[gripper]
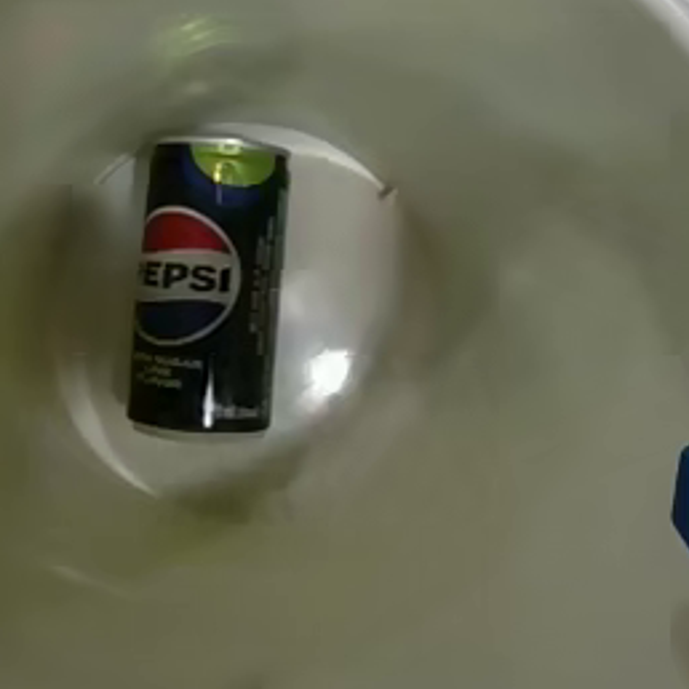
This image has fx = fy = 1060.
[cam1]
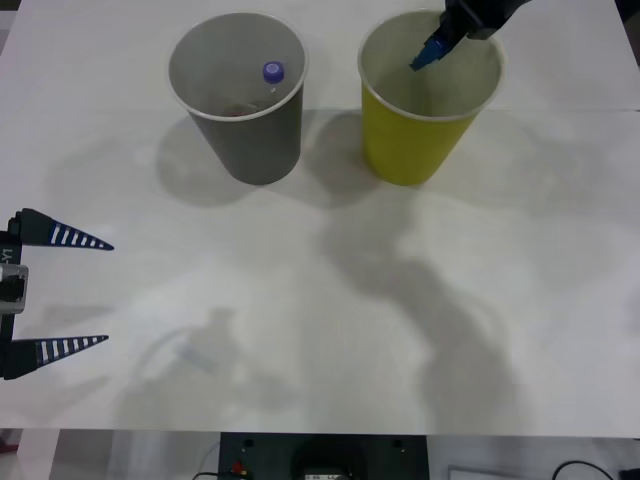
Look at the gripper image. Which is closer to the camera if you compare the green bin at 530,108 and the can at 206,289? The green bin
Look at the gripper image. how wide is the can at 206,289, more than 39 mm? Yes
